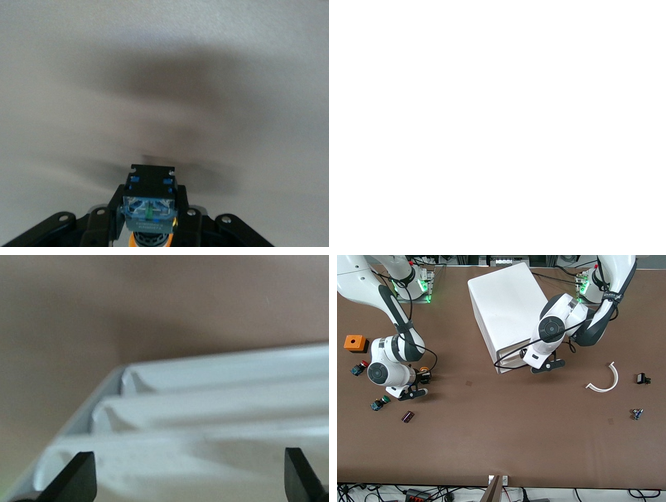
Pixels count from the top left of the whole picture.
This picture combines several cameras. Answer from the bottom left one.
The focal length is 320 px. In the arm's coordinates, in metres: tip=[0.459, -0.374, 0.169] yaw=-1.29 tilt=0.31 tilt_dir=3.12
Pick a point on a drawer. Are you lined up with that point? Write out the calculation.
Drawer: pixel (276, 460)
Spot straight below the gripper: (217, 331)
Error right in the picture ≈ 0.045 m
Error up in the picture ≈ -0.019 m
Picture right, in the arm's axes = (cos(yaw), sin(yaw)) = (cos(-1.29), sin(-1.29)) = (0.277, -0.961)
Picture up, in the arm's axes = (-sin(yaw), cos(yaw)) = (0.961, 0.277)
Move = error right · picture right + error up · picture up = 0.045 · (0.277, -0.961) + (-0.019) · (0.961, 0.277) = (-0.006, -0.049) m
Target = tip + move = (0.459, -0.374) + (-0.006, -0.049) = (0.453, -0.423) m
Length of the move = √((-0.006)² + (-0.049)²) = 0.049 m
Lined up (within 0.02 m)? 0.049 ≥ 0.02, so no
